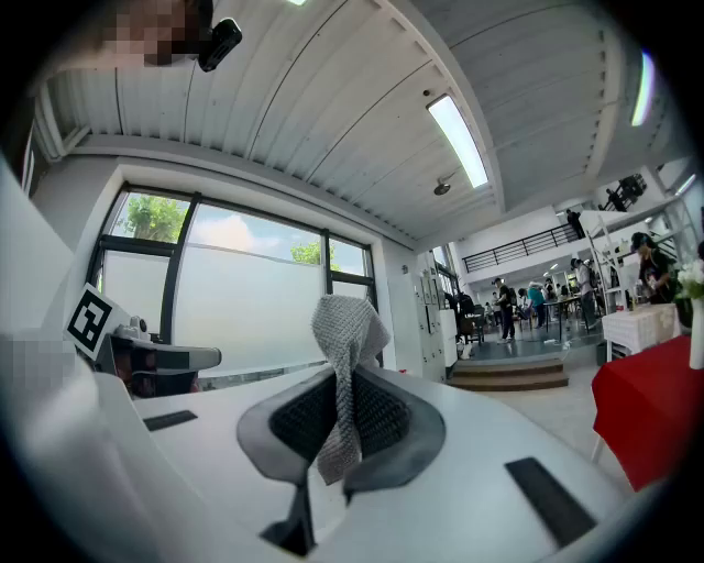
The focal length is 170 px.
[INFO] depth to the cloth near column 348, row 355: 0.3 feet
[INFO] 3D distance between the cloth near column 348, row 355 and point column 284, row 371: 6.3 feet
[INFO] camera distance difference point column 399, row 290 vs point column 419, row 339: 1.0 feet
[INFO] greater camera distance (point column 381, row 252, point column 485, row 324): Point column 485, row 324
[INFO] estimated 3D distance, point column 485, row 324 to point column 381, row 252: 11.5 feet
